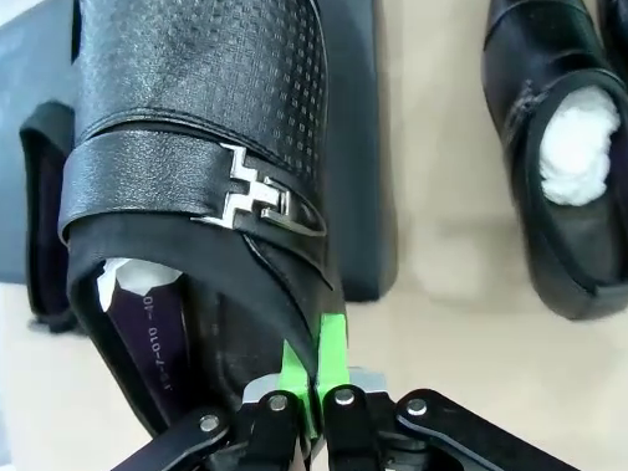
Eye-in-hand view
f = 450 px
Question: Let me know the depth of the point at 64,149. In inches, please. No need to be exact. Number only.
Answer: 7

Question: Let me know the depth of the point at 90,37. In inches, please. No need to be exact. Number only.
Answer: 5

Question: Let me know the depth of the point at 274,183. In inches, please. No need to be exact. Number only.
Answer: 5

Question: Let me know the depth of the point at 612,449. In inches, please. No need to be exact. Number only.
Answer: 10

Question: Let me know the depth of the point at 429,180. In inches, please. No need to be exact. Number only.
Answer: 12

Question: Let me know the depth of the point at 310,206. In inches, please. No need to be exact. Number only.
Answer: 6

